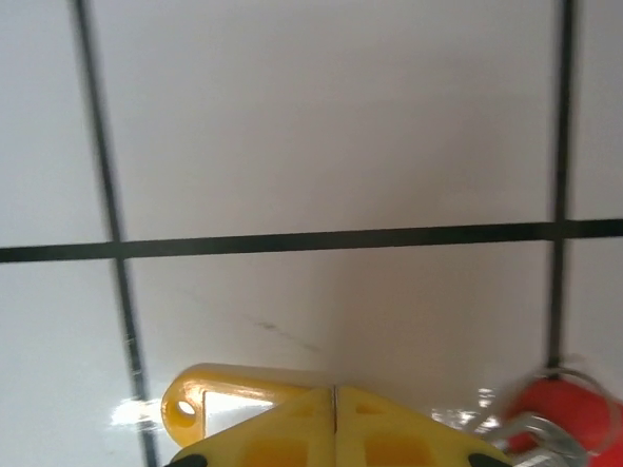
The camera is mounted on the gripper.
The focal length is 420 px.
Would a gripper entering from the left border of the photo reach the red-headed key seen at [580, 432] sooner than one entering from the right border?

No.

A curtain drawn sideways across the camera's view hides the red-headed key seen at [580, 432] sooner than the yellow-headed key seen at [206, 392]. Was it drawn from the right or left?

Right.

